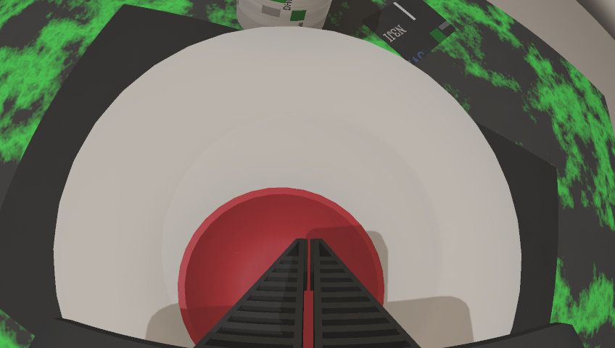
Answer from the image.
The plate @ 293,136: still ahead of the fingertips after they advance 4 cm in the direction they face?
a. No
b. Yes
b
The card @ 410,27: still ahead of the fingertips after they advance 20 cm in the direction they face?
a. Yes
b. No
b
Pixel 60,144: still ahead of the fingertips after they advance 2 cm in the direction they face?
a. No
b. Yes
b
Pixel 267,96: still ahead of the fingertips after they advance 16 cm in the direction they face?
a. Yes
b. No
b
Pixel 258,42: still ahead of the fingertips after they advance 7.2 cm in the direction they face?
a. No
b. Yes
b
